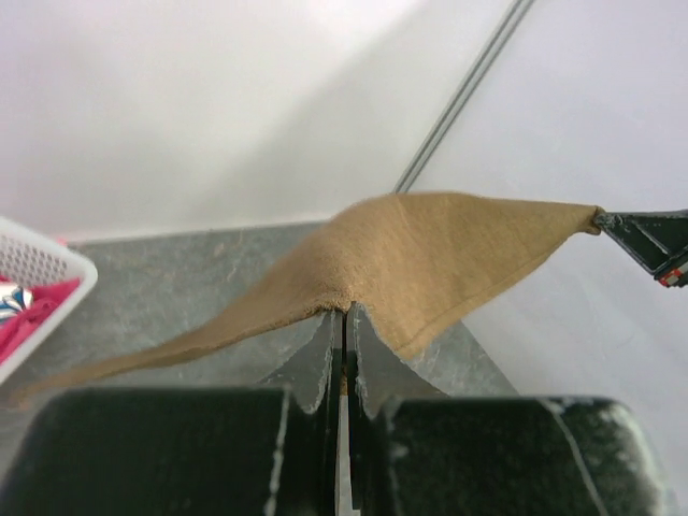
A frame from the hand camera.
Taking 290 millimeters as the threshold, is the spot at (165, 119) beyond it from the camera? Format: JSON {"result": true}
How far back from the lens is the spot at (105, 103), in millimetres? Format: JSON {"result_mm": 580}
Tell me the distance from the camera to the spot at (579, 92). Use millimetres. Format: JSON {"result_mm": 803}
